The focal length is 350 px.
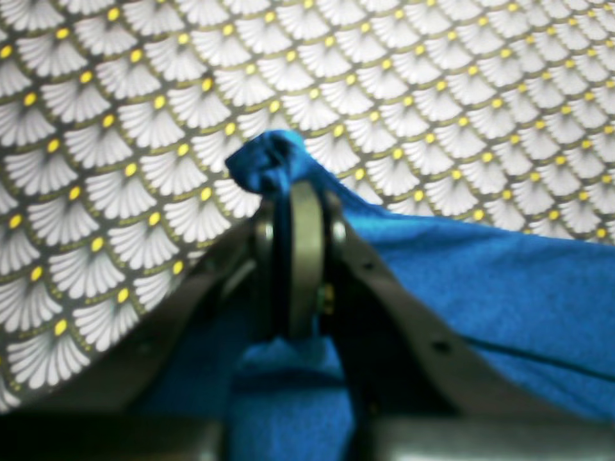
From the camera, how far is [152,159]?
0.176 meters

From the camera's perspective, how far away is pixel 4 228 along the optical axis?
0.154 metres

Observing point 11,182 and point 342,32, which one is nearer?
point 11,182

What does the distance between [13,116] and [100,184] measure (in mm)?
55

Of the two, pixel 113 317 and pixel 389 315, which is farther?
pixel 113 317

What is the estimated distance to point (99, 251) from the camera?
0.162 meters

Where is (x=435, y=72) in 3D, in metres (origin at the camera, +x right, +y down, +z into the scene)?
(0.083, -0.103, 0.230)

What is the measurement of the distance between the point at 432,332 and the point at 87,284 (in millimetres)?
156

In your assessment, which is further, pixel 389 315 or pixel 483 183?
pixel 483 183

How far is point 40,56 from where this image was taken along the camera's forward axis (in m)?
0.173

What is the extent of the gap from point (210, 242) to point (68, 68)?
0.385ft

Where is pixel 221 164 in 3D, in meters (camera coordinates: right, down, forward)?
(-0.047, -0.035, 0.185)

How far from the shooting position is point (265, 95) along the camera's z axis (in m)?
0.199

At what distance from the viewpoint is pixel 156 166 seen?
0.578 ft

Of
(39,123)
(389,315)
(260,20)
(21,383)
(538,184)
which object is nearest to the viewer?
(389,315)

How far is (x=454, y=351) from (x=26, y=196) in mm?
191

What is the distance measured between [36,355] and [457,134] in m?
0.256

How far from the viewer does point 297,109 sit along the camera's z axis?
20.2 cm

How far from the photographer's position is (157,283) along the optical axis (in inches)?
6.53

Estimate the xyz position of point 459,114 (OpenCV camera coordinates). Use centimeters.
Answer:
(9.7, -7.5, 22.9)

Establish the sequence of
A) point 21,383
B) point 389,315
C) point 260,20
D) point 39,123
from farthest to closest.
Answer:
point 260,20, point 39,123, point 21,383, point 389,315

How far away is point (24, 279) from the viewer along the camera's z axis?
15.1 centimetres

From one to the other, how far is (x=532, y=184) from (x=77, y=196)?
0.268 metres
